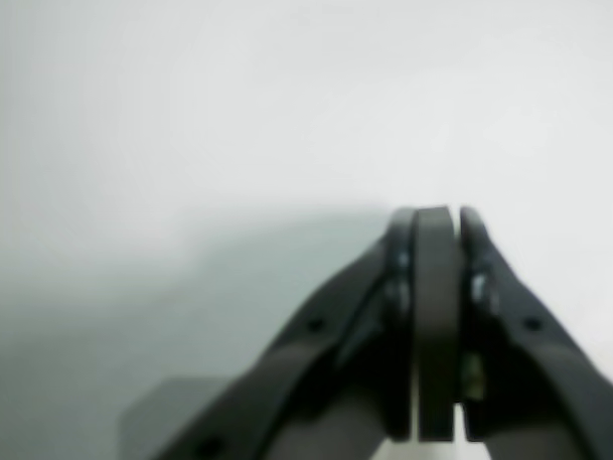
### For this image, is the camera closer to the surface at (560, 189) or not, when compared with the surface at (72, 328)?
yes

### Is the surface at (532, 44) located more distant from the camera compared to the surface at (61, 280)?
no

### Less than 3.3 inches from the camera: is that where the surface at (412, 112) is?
no

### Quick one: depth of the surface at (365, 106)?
5.6 inches

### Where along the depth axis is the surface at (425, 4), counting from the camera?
5.5 inches

